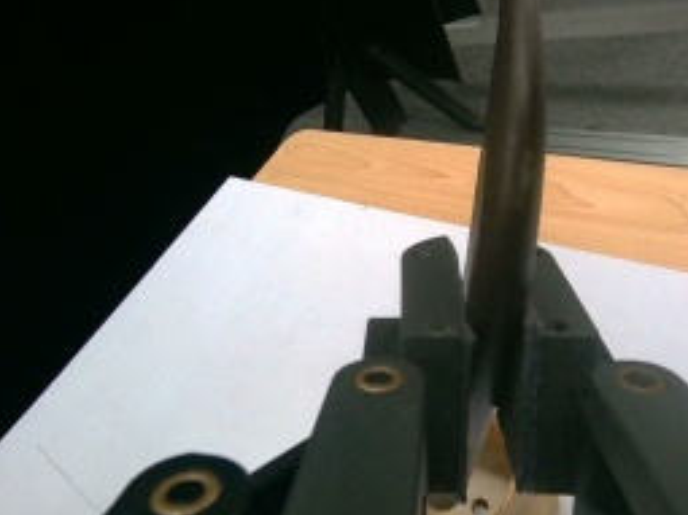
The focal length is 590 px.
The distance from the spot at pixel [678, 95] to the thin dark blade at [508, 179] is one hundred forty-five centimetres.
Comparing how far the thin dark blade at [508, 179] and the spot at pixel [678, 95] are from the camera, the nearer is the thin dark blade at [508, 179].
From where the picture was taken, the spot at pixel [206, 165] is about one hundred thirty centimetres away.
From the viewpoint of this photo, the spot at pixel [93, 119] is one hundred eleven centimetres away.
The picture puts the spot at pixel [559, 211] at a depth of forty-two centimetres.
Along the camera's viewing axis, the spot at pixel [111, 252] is one hundred eighteen centimetres out.
